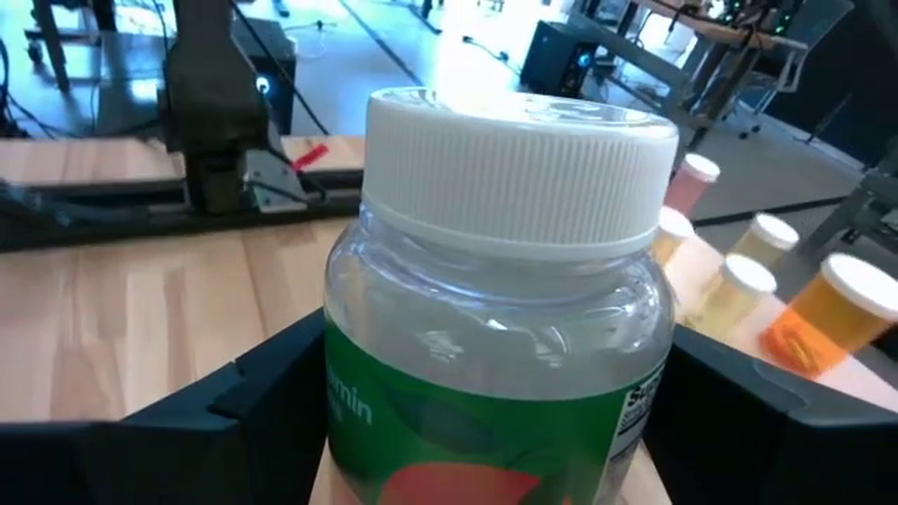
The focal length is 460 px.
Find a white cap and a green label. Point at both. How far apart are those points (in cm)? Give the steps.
White cap: at (519, 176), depth ≈ 5.7 cm
Green label: at (435, 446), depth ≈ 6.4 cm
Gap across the image ≈ 3.9 cm
Depth gap = 6.4 − 5.7 = 0.7 cm
Distance = √(gap across the image² + depth gap²) = √(3.9² + 0.7²) = 4.0 cm
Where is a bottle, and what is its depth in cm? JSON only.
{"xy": [497, 295], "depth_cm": 6.3}
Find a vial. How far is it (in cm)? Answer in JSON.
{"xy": [839, 313], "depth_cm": 25.5}
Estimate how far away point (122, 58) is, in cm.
217.1
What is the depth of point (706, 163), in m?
0.346
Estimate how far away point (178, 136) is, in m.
0.373
